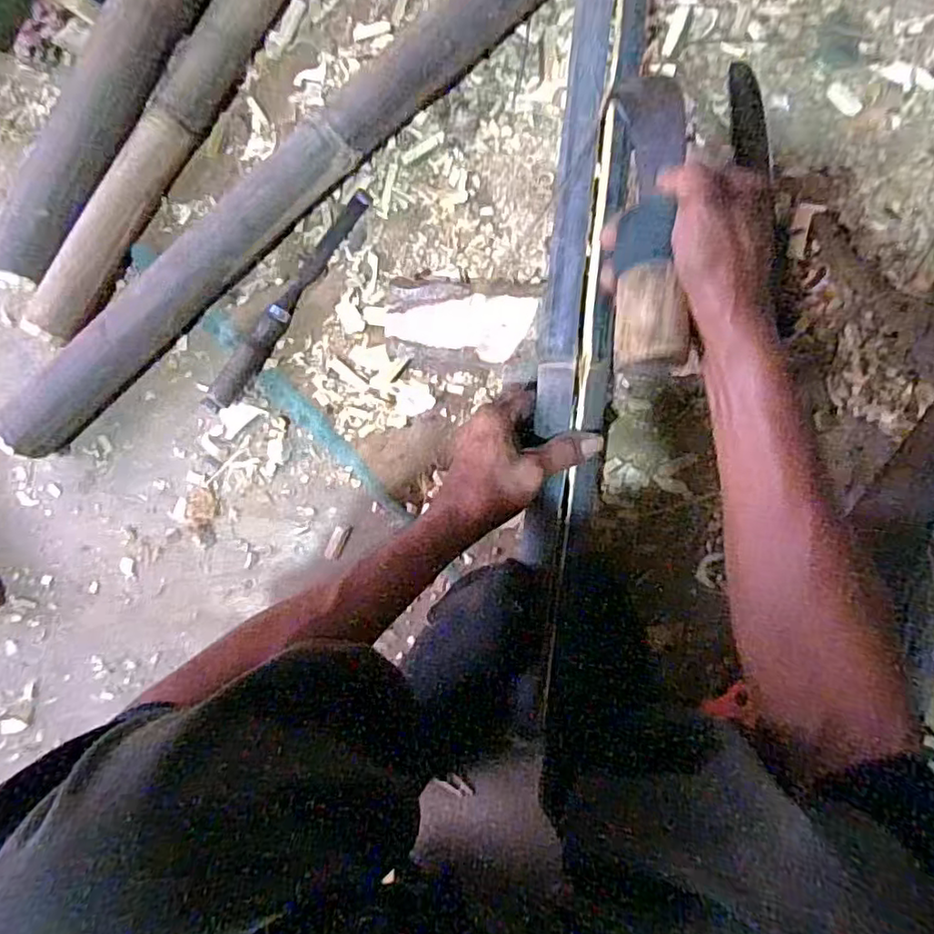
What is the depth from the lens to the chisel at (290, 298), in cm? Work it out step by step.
Edge pixels: (367, 193), (212, 409)
Physical size across the line of sight ~ 25.8 cm
Apparent size = sqrt((367 - 212)**2 + (409 - 193)**2) = 266 px
Focal length ~ 630 px
Distance from the camera = focal length * physical size / apparent size = 630 * 25.8 / 266 = 61.1 cm
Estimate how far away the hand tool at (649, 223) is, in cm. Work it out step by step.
Edge pixels: (647, 74), (653, 370)
Physical size across the line of sight ~ 19.7 cm
Apparent size = sqrt((653 - 647)**2 + (370 - 74)**2) = 296 px
Distance from the camera = focal length * physical size / apparent size = 630 * 19.7 / 296 = 41.9 cm
